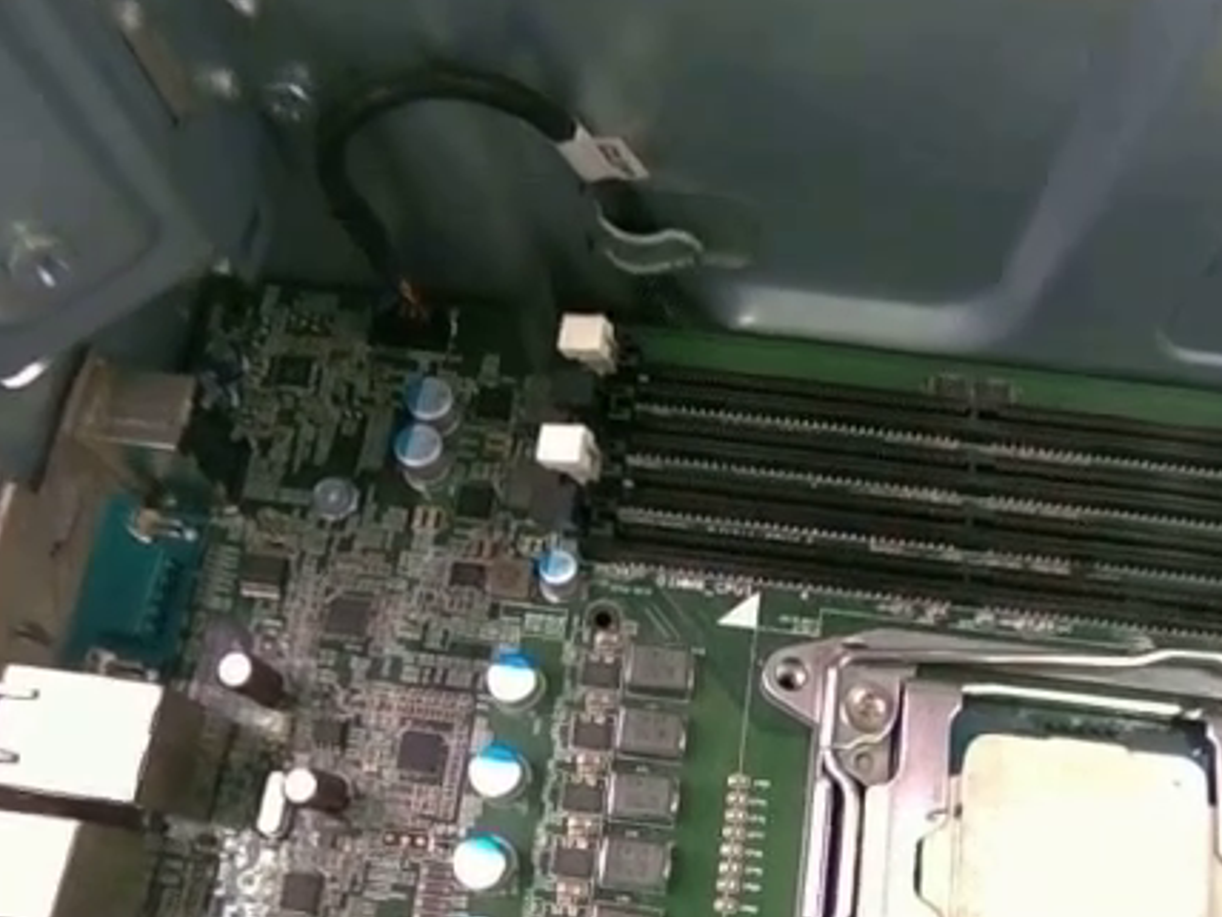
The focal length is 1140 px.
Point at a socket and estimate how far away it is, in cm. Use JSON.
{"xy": [869, 727], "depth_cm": 18.2}
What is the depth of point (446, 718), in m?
0.19
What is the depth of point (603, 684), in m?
0.19
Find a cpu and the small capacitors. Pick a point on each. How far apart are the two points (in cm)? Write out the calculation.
Cpu: at (1083, 878), depth ≈ 17.3 cm
Small capacitors: at (486, 781), depth ≈ 17.6 cm
Difference across the image ≈ 9.3 cm
Depth difference = 17.6 - 17.3 = 0.3 cm
Straight-line distance = √(difference across the image² + depth difference²) = √(9.3² + 0.3²) = 9.3 cm
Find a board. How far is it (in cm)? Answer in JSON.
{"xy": [401, 727], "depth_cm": 18.7}
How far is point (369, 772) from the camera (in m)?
0.18
